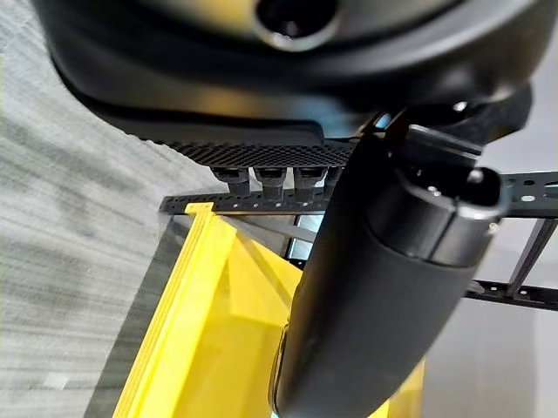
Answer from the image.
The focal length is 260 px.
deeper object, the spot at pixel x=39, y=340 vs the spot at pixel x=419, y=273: the spot at pixel x=39, y=340
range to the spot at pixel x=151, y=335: 52 cm
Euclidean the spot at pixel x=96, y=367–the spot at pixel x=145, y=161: 50 cm
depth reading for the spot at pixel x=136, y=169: 65 cm
